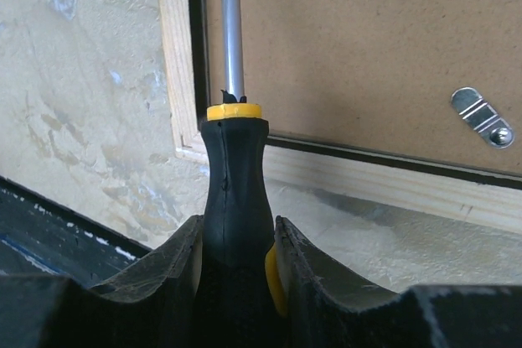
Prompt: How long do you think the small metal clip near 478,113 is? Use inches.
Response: 1.0

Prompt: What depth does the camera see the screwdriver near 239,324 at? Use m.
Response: 0.098

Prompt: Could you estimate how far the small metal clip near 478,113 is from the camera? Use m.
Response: 0.119

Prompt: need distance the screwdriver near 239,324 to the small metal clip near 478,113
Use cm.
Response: 10.1

